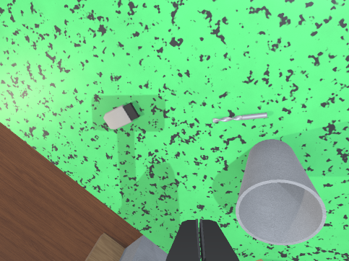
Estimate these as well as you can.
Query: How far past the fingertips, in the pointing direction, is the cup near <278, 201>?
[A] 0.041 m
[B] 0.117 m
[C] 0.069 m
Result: B
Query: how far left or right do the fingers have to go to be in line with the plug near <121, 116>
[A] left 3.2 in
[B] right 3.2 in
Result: A
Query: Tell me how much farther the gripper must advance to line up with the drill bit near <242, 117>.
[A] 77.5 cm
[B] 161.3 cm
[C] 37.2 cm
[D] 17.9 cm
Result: D
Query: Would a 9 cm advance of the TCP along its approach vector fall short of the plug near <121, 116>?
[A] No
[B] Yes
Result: B
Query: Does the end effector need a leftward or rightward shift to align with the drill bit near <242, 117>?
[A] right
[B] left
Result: A
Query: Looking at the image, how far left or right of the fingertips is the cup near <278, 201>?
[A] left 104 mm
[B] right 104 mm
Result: B
